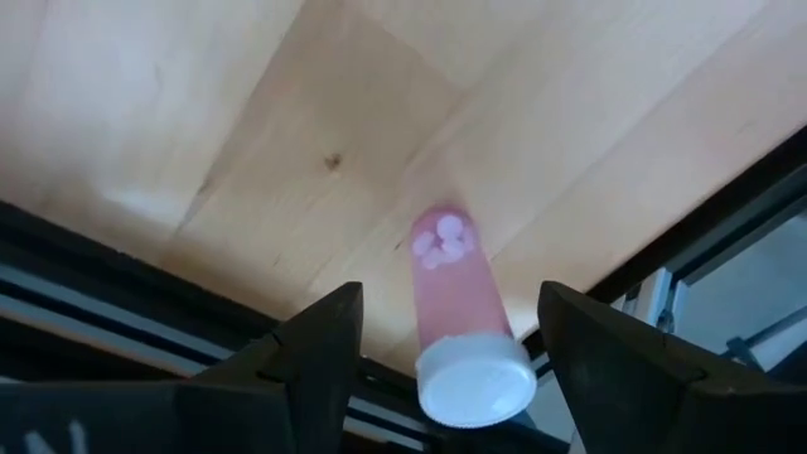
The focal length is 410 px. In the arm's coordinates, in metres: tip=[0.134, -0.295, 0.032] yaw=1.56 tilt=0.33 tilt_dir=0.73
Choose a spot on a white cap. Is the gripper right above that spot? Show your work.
White cap: at (476, 381)
Spot straight below the gripper: (444, 302)
Offset right in the image ≈ 0.000 m
Offset up in the image ≈ -0.003 m
Image right, in the arm's axes = (cos(yaw), sin(yaw)) = (cos(1.56), sin(1.56)) = (0.011, 1.000)
Image up, in the arm's axes = (-sin(yaw), cos(yaw)) = (-1.000, 0.011)
Move = offset right × image right + offset up × image up = 0.000 × (0.011, 1.000) + (-0.003) × (-1.000, 0.011) = (0.003, 0.000) m
Goal = tip + move = (0.134, -0.295) + (0.003, 0.000) = (0.137, -0.295) m
Distance to move = √(0.003² + 0.000²) = 0.003 m
Lined up (within 0.02 m)? 0.003 < 0.02, so yes
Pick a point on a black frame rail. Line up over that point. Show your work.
Black frame rail: at (114, 273)
Spot straight below the gripper: (444, 302)
Offset right in the image ≈ -0.101 m
Offset up in the image ≈ -0.010 m, ignoring height (the point only appears above the landing spot because of the viewpoint)
Image right, in the arm's axes = (cos(yaw), sin(yaw)) = (cos(1.56), sin(1.56)) = (0.011, 1.000)
Image up, in the arm's axes = (-sin(yaw), cos(yaw)) = (-1.000, 0.011)
Move = offset right × image right + offset up × image up = -0.101 × (0.011, 1.000) + (-0.010) × (-1.000, 0.011) = (0.009, -0.101) m
Goal = tip + move = (0.134, -0.295) + (0.009, -0.101) = (0.143, -0.396) m
Distance to move = √(0.009² + (-0.101)²) = 0.101 m
Lined up before the move (within 0.02 m)? 0.101 ≥ 0.02, so no
